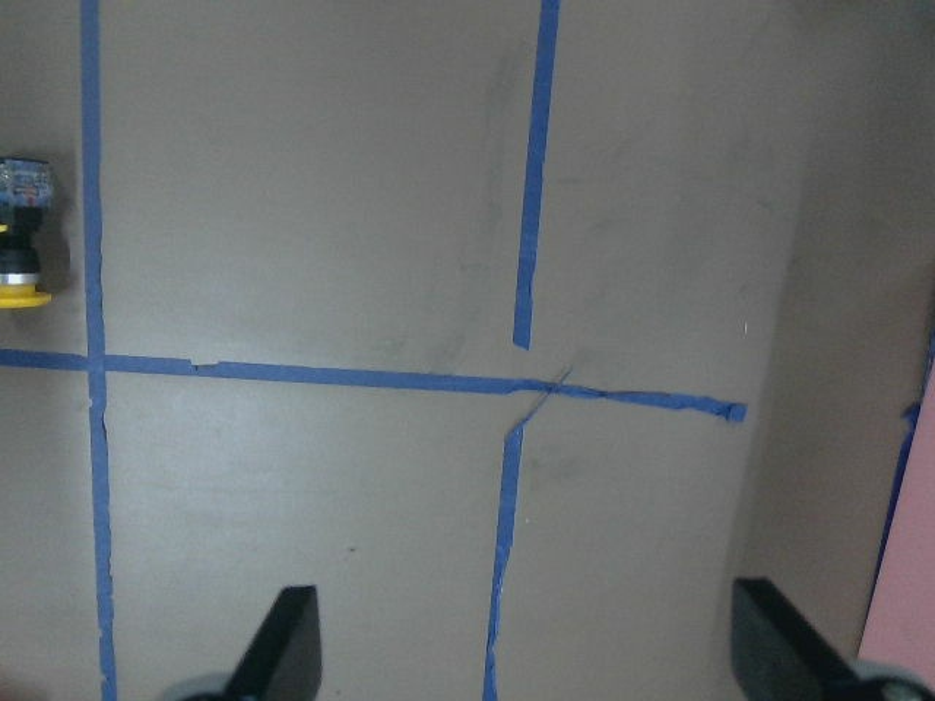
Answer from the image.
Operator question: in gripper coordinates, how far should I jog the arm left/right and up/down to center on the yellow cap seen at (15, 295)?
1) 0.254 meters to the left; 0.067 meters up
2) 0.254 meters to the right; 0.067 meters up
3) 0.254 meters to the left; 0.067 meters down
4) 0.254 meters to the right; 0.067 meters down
1) 0.254 meters to the left; 0.067 meters up
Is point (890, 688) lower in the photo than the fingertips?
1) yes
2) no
1) yes
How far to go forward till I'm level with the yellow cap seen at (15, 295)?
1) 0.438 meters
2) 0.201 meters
2) 0.201 meters
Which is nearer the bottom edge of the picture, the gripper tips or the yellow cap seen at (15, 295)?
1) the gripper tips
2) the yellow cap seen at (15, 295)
1) the gripper tips
